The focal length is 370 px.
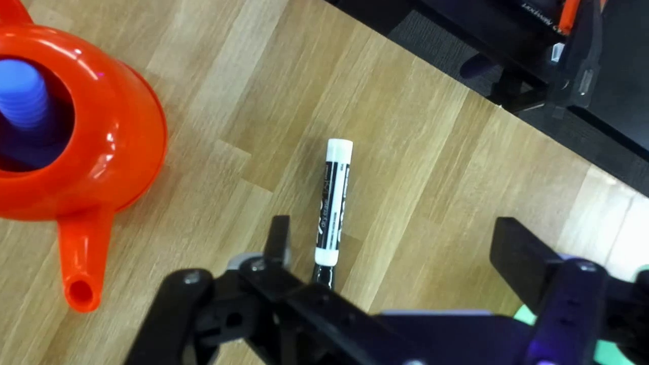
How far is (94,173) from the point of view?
19.0 cm

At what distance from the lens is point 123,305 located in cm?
26.3

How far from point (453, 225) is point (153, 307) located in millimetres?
262

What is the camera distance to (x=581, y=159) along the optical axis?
0.332m

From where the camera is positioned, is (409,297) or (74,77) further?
(409,297)

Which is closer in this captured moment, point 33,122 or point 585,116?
point 33,122

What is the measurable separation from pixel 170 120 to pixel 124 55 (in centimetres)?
5.3

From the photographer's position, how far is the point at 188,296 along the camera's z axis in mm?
99

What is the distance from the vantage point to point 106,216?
20.9 centimetres

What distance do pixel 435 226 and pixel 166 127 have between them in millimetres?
219

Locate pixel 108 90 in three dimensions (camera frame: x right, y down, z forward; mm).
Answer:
(-110, -48, 190)

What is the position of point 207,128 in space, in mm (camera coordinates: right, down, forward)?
(-85, -41, 270)

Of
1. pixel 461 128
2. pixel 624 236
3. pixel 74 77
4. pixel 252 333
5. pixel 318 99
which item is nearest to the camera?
pixel 252 333

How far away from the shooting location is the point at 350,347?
7.6 cm

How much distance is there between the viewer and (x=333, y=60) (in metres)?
0.287

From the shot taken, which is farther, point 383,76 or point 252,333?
point 383,76

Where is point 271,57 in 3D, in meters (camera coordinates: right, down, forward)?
(-0.040, -0.095, 0.278)

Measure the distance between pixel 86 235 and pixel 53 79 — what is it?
0.258 feet

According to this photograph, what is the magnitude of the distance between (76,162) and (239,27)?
150 millimetres

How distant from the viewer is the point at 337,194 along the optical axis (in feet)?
0.884

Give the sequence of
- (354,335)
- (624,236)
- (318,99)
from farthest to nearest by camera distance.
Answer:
1. (624,236)
2. (318,99)
3. (354,335)

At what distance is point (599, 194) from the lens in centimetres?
33.7

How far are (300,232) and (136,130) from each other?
0.439ft
